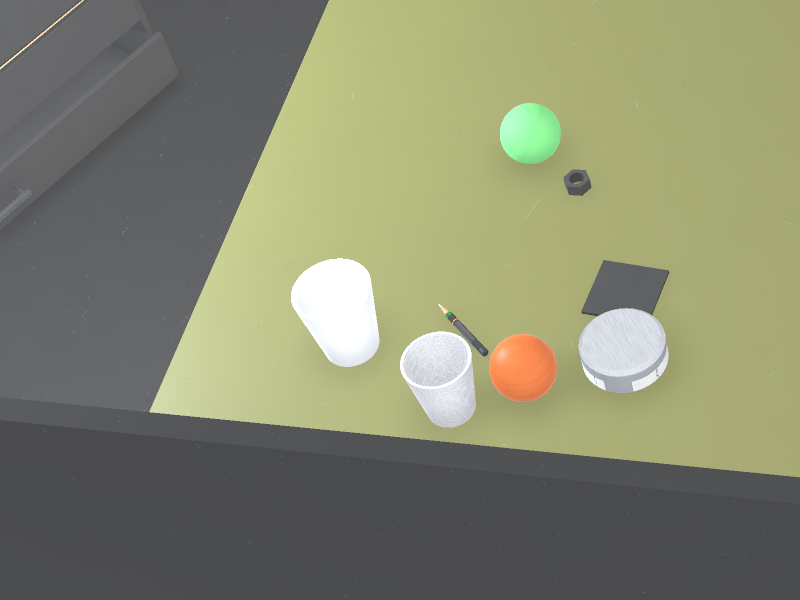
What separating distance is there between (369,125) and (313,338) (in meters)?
0.316

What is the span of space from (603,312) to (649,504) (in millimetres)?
665

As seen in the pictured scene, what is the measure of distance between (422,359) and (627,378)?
0.660 ft

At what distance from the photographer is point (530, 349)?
1739 mm

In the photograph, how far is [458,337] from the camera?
68.99 inches

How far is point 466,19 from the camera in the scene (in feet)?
7.139

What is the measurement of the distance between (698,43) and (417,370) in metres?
0.561

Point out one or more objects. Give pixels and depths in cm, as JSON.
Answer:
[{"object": "cup", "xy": [438, 369], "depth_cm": 179.1}, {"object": "nut", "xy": [574, 178], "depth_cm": 195.5}]

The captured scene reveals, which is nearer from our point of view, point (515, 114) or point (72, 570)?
point (72, 570)

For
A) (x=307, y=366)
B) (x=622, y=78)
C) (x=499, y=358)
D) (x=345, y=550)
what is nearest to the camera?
(x=345, y=550)

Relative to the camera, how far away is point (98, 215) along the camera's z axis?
9.976 ft

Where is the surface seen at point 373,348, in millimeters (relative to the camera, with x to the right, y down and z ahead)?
(-27, 50, 1858)

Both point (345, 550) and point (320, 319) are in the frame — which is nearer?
point (345, 550)

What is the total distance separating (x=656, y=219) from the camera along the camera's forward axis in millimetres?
1898

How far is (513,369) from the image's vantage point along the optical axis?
173.5cm

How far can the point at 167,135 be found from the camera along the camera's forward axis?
3.134 m

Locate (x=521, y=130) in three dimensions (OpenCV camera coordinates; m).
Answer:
(0.131, -0.183, 1.945)

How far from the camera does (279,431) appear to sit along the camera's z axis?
49.59 inches
